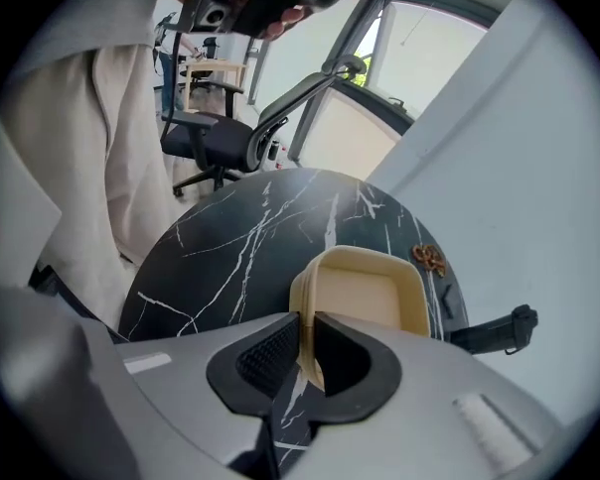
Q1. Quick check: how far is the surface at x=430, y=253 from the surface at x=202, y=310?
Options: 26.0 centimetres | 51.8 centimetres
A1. 51.8 centimetres

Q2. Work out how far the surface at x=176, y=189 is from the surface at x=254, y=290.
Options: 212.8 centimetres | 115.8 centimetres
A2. 115.8 centimetres

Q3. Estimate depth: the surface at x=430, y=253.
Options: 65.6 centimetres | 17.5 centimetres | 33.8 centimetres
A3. 33.8 centimetres

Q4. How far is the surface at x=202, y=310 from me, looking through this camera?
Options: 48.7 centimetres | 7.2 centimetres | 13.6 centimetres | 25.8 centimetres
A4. 13.6 centimetres

